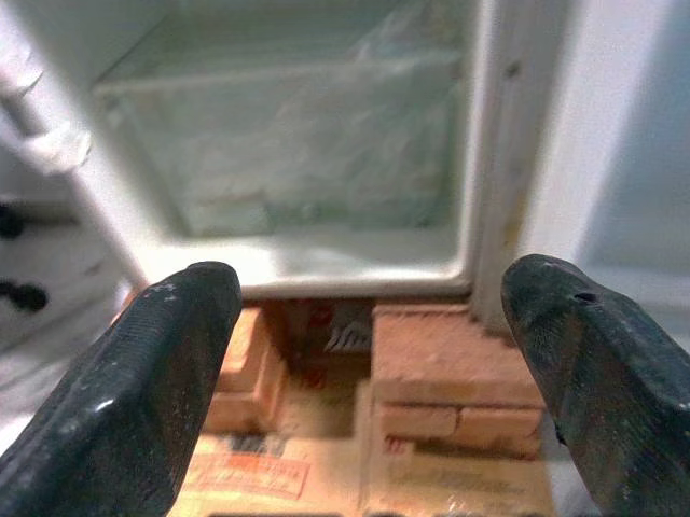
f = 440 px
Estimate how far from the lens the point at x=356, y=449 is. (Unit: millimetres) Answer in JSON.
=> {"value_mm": 632}
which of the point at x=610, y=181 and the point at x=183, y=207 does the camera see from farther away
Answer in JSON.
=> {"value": "point at x=183, y=207"}
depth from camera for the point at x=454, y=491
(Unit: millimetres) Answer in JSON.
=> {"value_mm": 576}
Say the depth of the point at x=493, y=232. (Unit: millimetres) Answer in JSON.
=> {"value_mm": 408}
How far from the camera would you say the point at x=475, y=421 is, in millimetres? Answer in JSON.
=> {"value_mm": 541}
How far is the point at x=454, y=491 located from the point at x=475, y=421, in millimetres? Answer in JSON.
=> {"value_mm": 114}
